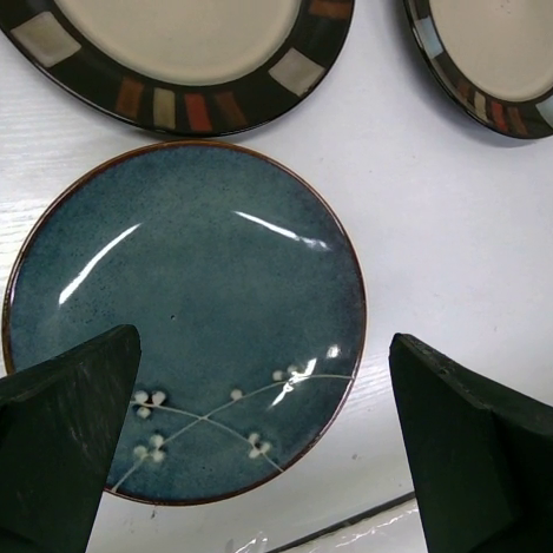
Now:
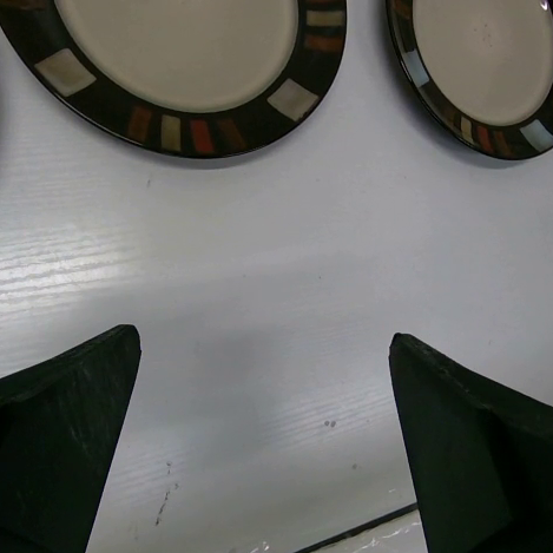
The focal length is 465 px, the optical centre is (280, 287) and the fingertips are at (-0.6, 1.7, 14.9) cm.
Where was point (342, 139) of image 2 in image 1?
[348, 115]
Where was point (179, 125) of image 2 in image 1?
[173, 99]
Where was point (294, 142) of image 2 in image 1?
[297, 117]
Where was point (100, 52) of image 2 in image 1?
[85, 16]
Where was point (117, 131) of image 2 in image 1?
[105, 106]
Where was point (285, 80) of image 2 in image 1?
[289, 50]
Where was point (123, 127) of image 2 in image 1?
[111, 102]
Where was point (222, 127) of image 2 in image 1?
[220, 102]
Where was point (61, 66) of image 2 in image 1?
[42, 32]
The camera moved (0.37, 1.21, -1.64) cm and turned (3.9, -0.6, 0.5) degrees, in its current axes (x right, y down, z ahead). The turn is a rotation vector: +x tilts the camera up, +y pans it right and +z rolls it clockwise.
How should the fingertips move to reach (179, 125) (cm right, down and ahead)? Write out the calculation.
Match in image 1: (173, 99)
Lens distortion: small
Without the rotation = (173, 99) rotated by (-3.9, 0.6, -0.5) degrees = (179, 136)
Parallax in y = 136 - 125 = 11 px
Pixels from centre = 136 - 287 = -151 px
Depth = (focal length · move down - pixels from centre · move ahead) / parallax = (465 · 1.21 - (-151) · (-1.64)) / 11 = (562.65 - 247.64) / 11 = 315.01 / 11 = 28.6 cm
Right of the camera = (x - centre x) · depth / focal length = (179 - 280) · 28.6 / 465 = -6.2 cm
Down from the camera = (y - centre y) · depth / focal length = (125 - 287) · 28.6 / 465 = -10.0 cm
From the fingertips = (right, down, depth) - fingertips = (-6.2, -10.0, 28.6) - (-0.6, 1.7, 14.9) = (-5.6, -11.7, 13.7) cm
Between the fingers? no
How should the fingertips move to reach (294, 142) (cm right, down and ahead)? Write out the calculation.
Match in image 1: (297, 117)
Lens distortion: small
Without the rotation = (297, 117) rotated by (-3.9, 0.6, -0.5) degrees = (300, 152)
Parallax in y = 152 - 142 = 10 px
Pixels from centre = 152 - 287 = -135 px
Depth = (focal length · move down - pixels from centre · move ahead) / parallax = (465 · 1.21 - (-135) · (-1.64)) / 10 = (562.65 - 221.4) / 10 = 341.25 / 10 = 34.1 cm
Right of the camera = (x - centre x) · depth / focal length = (294 - 280) · 34.1 / 465 = 1.0 cm
Down from the camera = (y - centre y) · depth / focal length = (142 - 287) · 34.1 / 465 = -10.6 cm
From the fingertips = (right, down, depth) - fingertips = (1.0, -10.6, 34.1) - (-0.6, 1.7, 14.9) = (1.6, -12.3, 19.2) cm
Between the fingers? no
